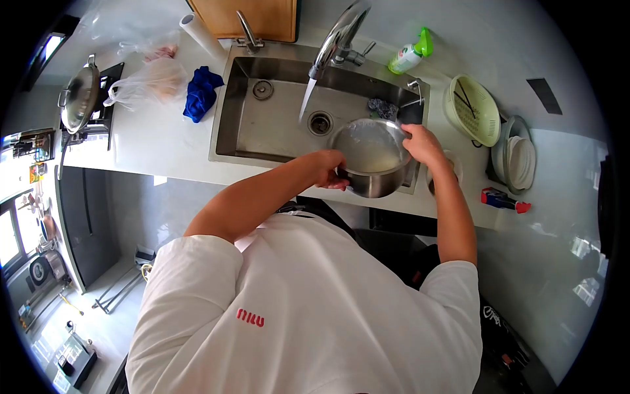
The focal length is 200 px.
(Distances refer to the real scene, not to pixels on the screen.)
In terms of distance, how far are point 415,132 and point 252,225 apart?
41.7 centimetres

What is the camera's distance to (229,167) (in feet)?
2.140

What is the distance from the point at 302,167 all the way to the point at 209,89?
459 mm

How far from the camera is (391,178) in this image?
495 mm

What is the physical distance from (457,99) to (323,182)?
701 mm

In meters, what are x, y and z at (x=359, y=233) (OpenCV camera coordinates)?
(0.413, 0.210, 1.516)

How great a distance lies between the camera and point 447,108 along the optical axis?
1.797ft

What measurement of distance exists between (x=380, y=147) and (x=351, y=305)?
481mm

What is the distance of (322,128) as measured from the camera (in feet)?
2.805

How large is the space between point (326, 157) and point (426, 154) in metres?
0.222

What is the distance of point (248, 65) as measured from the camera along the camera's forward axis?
25.66 inches

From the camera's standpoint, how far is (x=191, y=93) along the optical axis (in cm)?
52.0

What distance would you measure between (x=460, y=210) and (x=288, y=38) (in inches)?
26.29

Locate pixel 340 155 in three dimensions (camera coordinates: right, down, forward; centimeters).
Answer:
(7.8, -11.8, 45.1)

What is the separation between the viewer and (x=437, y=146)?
360 millimetres

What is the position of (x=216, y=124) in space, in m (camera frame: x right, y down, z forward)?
(-0.301, -0.272, 0.582)

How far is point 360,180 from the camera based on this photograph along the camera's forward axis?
51.9 centimetres

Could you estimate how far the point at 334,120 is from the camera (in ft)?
2.652
